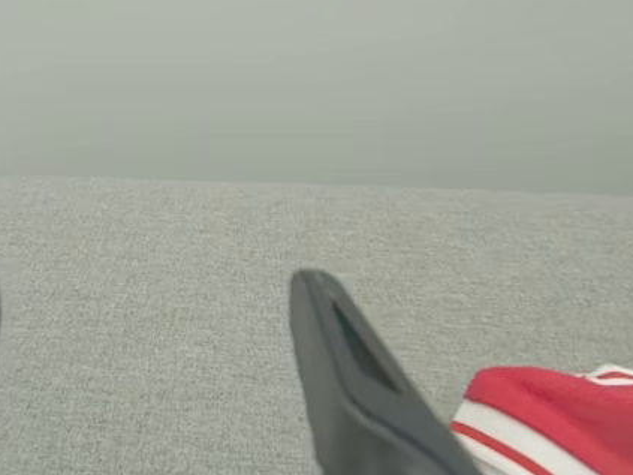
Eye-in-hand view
### Could you check which is nearer to the camera, the point at x=229, y=384 or the point at x=353, y=72?
point at x=229, y=384

### As seen in the photo, which lies farther from the camera: the point at x=169, y=27 or the point at x=190, y=390?
point at x=169, y=27

### Please tell me the depth of the point at x=72, y=72 as seen from the camera. Answer in centimeters.
66.8

### Can you tell how far the point at x=328, y=39 is from the camera? Answer in centimeters.
66.4

### I want to know how far the point at x=446, y=456 is from the camera. Answer in centimeters.
7.8

